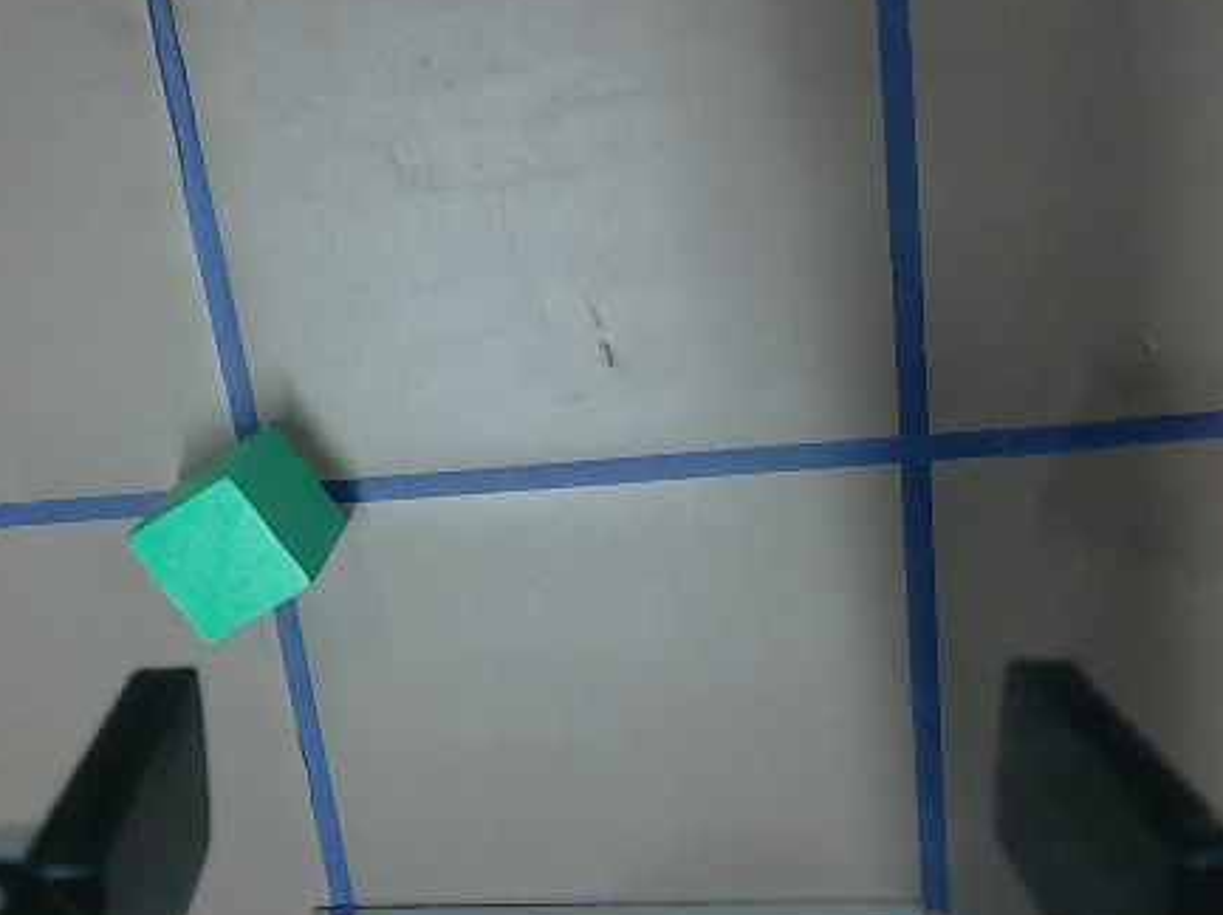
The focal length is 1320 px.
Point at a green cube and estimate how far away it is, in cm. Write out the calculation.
Position in the image: (247, 529)
Edges: (166, 594), (314, 476)
Span in the image = sqrt((314 - 166)^2 + (594 - 476)^2) = 189 px
True span ≈ 6.6 cm
Distance = focal length * true span / span in the image = 1320 * 6.6 / 189 = 46.1 cm
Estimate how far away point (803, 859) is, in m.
0.517
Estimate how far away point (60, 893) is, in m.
0.107
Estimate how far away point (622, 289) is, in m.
0.454
